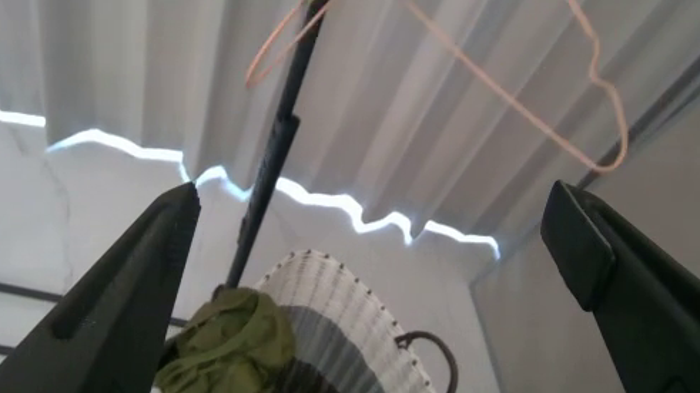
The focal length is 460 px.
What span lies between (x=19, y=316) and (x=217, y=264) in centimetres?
47.3

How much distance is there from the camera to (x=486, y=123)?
53.69 inches

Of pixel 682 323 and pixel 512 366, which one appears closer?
pixel 682 323

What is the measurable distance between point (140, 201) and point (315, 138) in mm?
545

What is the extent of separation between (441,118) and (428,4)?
33.0cm

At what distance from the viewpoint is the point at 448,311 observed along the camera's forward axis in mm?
1490

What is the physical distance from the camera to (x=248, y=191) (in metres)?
1.485

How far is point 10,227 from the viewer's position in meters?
1.125

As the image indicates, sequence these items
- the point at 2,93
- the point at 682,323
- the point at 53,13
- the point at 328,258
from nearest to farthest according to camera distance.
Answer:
the point at 682,323 < the point at 328,258 < the point at 53,13 < the point at 2,93

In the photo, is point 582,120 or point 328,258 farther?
point 582,120

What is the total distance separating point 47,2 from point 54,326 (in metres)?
1.266

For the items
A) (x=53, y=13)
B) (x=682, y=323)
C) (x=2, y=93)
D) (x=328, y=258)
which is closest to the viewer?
(x=682, y=323)

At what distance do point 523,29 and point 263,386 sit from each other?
3.444 feet

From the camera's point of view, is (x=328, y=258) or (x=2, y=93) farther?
(x=2, y=93)

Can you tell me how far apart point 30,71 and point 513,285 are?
152.8 cm

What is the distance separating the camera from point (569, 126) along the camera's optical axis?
4.564 ft

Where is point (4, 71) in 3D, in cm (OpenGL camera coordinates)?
(-94.3, 34.1, -123.5)

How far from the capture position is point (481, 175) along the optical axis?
1.521 meters

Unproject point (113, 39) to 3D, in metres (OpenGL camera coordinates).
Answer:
(-0.614, 0.409, -1.188)

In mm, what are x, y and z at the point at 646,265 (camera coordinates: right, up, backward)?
(105, -25, -164)

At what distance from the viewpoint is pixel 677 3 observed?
114.7cm

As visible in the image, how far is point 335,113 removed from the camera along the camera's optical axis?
4.448 ft

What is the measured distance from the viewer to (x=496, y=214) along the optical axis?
5.431 ft
